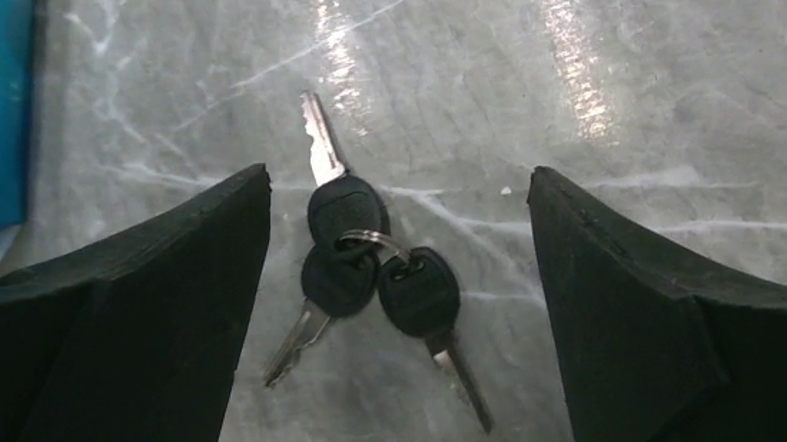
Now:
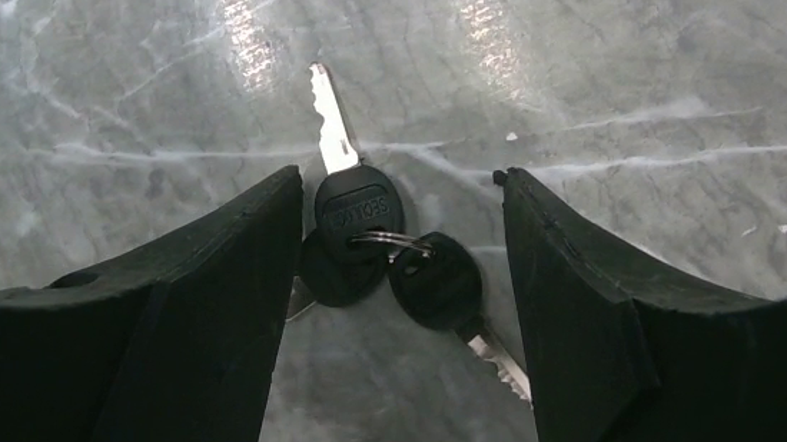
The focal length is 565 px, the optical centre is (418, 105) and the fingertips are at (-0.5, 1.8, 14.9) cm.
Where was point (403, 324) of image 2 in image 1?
[393, 356]
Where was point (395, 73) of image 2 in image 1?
[404, 124]
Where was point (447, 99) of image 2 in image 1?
[449, 150]
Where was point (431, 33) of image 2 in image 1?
[439, 89]
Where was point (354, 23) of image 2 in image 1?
[372, 76]
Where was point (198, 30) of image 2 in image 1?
[243, 75]
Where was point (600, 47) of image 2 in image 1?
[596, 112]
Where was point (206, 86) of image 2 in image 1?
[245, 123]
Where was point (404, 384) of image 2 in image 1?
[389, 412]
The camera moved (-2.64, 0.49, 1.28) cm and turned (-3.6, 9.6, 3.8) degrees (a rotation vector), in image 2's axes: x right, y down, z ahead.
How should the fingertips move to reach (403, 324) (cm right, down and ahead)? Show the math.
In image 1: (393, 356)
Lens distortion: small
With the camera's turn undone = (393, 356) rotated by (3.6, -9.6, -3.8) degrees = (314, 323)
Parallax in x = 314 - 403 = -89 px
Pixels from centre = 314 - 418 = -104 px
Depth = (focal length * move right - pixels from centre * move ahead) / parallax = (565 * (-2.64) - (-104) * 1.28) / (-89) = (-1491.6 - (-133.12)) / (-89) = -1358.48 / (-89) = 15.3 cm
Right of the camera = (x - centre x) * depth / focal length = (403 - 418) * 15.3 / 565 = -0.4 cm
Down from the camera = (y - centre y) * depth / focal length = (324 - 105) * 15.3 / 565 = 5.9 cm
Offset = (right, down, depth) - fingertips = (-0.4, 5.9, 15.3) - (-0.5, 1.8, 14.9) = (0.1, 4.1, 0.4) cm
If I closed now, would that point be between the fingertips? no
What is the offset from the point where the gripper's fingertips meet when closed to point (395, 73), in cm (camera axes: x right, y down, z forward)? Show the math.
In image 1: (404, 124)
Lens distortion: small
With the camera's turn undone = (404, 124) rotated by (3.6, -9.6, -3.8) degrees = (308, 93)
Parallax in x = 308 - 395 = -87 px
Pixels from centre = 308 - 418 = -110 px
Depth = (focal length * move right - pixels from centre * move ahead) / parallax = (565 * (-2.64) - (-110) * 1.28) / (-87) = (-1491.6 - (-140.8)) / (-87) = -1350.8 / (-87) = 15.5 cm
Right of the camera = (x - centre x) * depth / focal length = (395 - 418) * 15.5 / 565 = -0.6 cm
Down from the camera = (y - centre y) * depth / focal length = (73 - 105) * 15.5 / 565 = -0.9 cm
Offset = (right, down, depth) - fingertips = (-0.6, -0.9, 15.5) - (-0.5, 1.8, 14.9) = (-0.1, -2.7, 0.6) cm
If I closed now, would that point be between the fingertips? no
